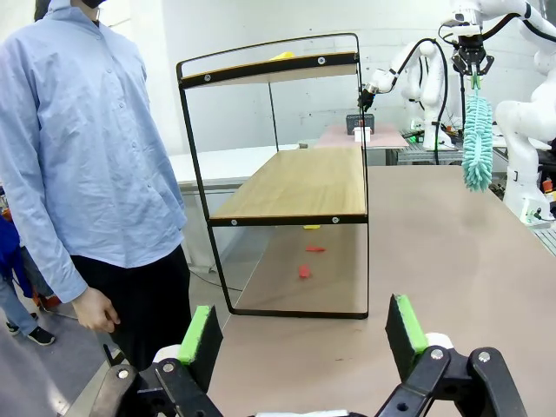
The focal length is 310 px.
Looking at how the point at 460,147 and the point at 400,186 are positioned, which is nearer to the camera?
the point at 400,186

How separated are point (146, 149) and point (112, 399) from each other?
655mm

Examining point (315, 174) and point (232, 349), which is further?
point (315, 174)

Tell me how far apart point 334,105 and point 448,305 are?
3248 millimetres

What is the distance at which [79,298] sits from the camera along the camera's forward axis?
1.614 ft

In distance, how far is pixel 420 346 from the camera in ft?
0.337

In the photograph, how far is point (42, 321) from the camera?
170.4cm

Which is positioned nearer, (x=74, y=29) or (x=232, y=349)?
(x=232, y=349)

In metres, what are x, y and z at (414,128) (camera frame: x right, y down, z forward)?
(1.073, -0.792, 2.349)

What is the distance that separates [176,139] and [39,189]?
1559 mm

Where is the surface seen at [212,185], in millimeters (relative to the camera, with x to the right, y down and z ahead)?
(-298, -161, 1265)

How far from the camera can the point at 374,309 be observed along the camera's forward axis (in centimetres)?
42.8

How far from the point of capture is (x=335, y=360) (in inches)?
14.00

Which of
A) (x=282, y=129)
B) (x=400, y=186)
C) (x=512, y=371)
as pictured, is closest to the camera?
(x=512, y=371)

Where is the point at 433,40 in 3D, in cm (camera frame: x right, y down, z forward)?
(90.4, -111.2, 151.8)

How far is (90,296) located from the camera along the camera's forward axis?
50.7 cm

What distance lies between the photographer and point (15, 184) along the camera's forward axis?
15.07 inches

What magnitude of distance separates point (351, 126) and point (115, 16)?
8.863ft

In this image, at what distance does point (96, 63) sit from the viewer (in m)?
0.484

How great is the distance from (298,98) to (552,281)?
3321mm

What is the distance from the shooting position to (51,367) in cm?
132.3

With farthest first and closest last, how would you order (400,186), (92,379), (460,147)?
(460,147) > (92,379) > (400,186)

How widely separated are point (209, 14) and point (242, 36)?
2.603 ft
